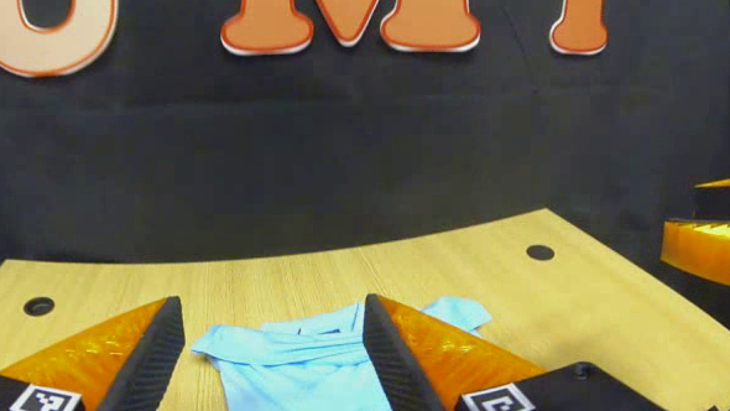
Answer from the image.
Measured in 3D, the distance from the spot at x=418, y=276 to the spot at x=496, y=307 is 14 cm.
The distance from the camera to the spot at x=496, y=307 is 56 cm.
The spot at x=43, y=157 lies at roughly 44 cm from the camera.
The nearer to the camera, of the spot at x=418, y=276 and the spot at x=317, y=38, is the spot at x=317, y=38.
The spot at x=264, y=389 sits 40 cm from the camera.
